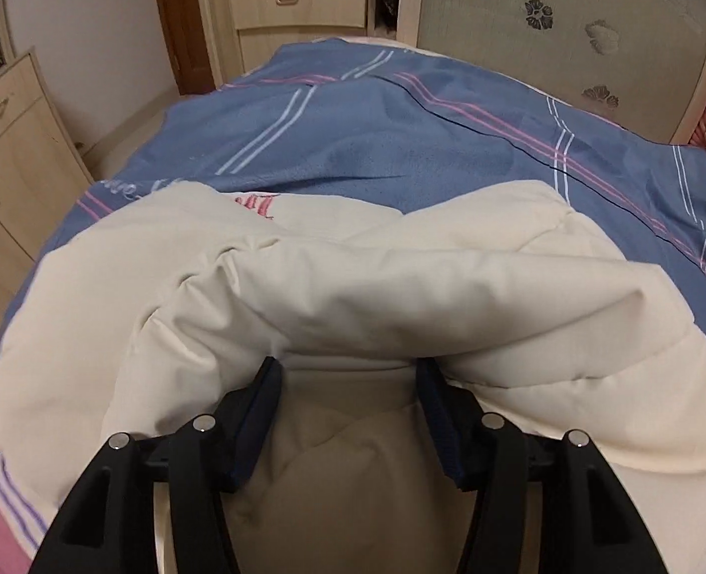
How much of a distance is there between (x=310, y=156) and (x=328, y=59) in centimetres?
30.9

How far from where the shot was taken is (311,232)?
0.517 ft

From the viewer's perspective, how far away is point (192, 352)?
88 mm

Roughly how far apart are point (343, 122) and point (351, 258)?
9.16 inches

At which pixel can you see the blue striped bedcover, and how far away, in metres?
[404,135], 0.259 metres

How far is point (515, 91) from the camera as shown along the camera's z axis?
1.283 feet

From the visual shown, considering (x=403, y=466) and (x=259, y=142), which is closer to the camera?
(x=403, y=466)

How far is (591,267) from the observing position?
8.7 cm

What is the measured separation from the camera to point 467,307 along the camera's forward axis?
0.085m

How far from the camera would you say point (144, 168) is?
25.3 cm

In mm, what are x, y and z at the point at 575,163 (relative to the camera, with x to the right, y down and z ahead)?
(269, -150, 278)

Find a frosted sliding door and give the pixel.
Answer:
[554,35]

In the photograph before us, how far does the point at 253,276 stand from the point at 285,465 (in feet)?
0.228

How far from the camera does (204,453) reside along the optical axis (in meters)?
0.060

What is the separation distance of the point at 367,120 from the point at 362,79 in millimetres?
98

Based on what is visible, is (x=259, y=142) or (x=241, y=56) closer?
(x=259, y=142)

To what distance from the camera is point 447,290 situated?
85 millimetres

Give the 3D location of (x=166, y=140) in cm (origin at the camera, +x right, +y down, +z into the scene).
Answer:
(-22.8, -18.1, 29.6)

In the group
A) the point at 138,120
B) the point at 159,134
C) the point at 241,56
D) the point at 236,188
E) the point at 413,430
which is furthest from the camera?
the point at 138,120
